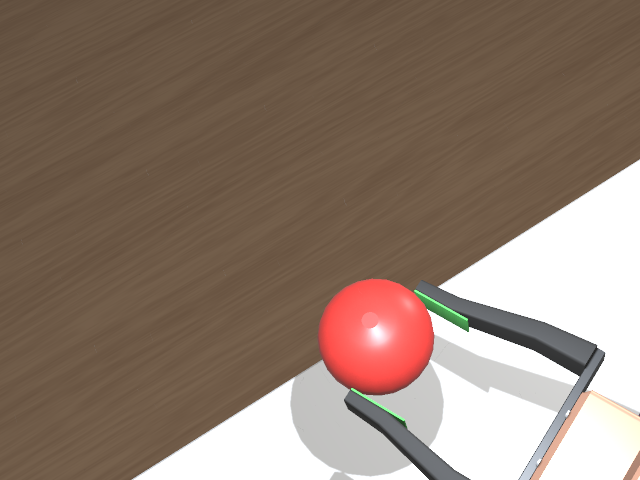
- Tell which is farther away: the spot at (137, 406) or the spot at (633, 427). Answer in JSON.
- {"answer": "spot at (137, 406)"}
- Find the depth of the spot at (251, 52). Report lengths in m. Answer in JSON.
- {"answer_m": 2.295}
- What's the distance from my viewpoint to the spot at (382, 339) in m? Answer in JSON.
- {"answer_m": 0.784}
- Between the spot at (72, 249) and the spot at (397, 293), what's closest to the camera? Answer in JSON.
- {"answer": "spot at (397, 293)"}
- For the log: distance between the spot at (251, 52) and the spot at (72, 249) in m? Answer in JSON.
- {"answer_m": 0.487}
